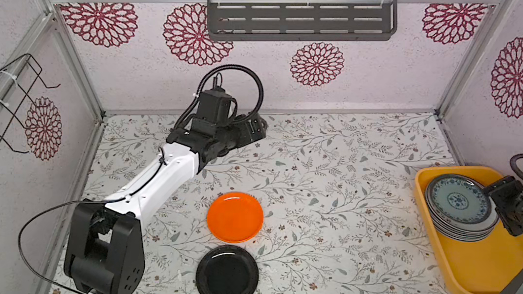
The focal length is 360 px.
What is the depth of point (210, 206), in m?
1.00
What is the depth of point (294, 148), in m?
1.15
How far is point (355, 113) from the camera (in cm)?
124.8
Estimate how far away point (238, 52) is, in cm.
111.9
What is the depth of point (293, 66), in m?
1.16
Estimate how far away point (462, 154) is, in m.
1.20
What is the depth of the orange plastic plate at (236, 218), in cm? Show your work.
Physical size ≈ 15.0 cm
Endpoints: (216, 198), (255, 237)
Apparent size = √((255 − 216)² + (237 − 198)²) = 55 px
Depth = focal length × physical size / apparent size = 360 × 15.0 / 55 = 98.2 cm
